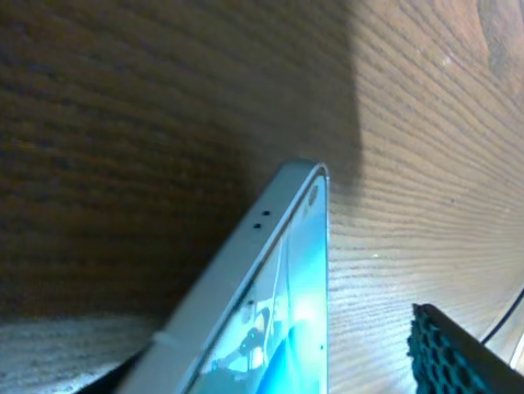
What does the arm have to do, in the gripper's frame, to bring its fingertips to the phone seen at x=277, y=318? Reply in plain English. The move is 0.2 inches left, 0.7 inches up and 0.6 inches back.
